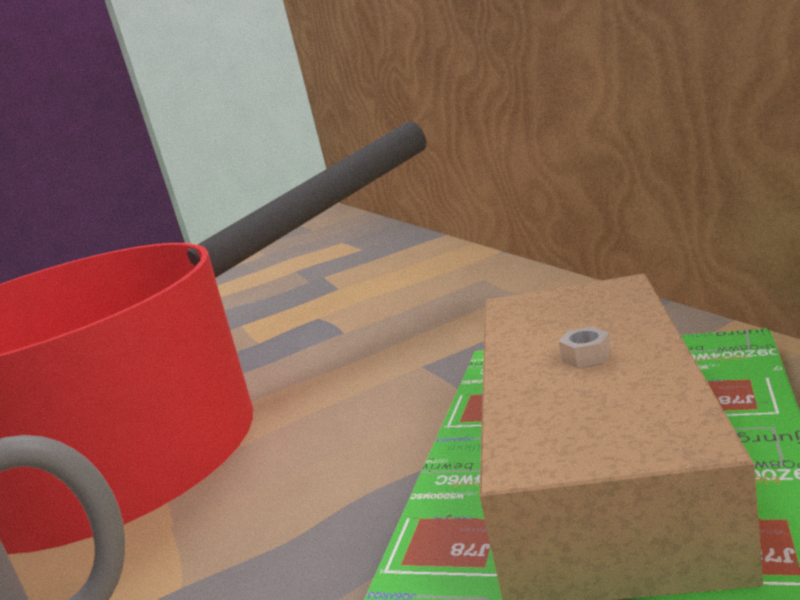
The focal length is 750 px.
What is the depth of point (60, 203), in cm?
316.7
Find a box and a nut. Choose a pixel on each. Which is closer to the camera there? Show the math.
Box: at (608, 455), depth ≈ 21.9 cm
Nut: at (585, 347), depth ≈ 27.1 cm
Compare the depths: 21.9 < 27.1
Answer: box
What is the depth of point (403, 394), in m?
0.41
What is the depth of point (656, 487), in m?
0.21
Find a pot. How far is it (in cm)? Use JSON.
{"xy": [143, 359], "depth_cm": 34.0}
